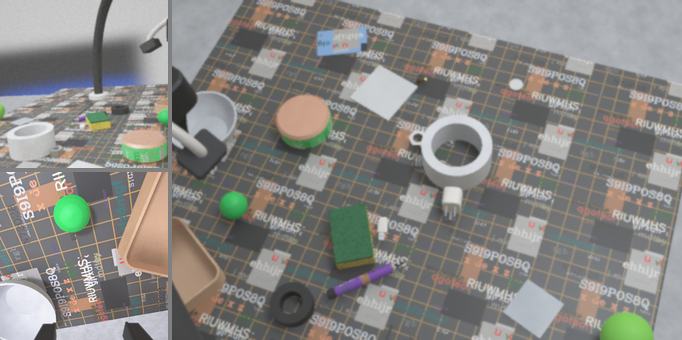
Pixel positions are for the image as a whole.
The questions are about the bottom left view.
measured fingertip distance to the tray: 16.2 cm
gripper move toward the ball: left 1.0 cm; up 4.9 cm; forward 9.4 cm
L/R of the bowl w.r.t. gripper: left
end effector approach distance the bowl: 12.9 cm
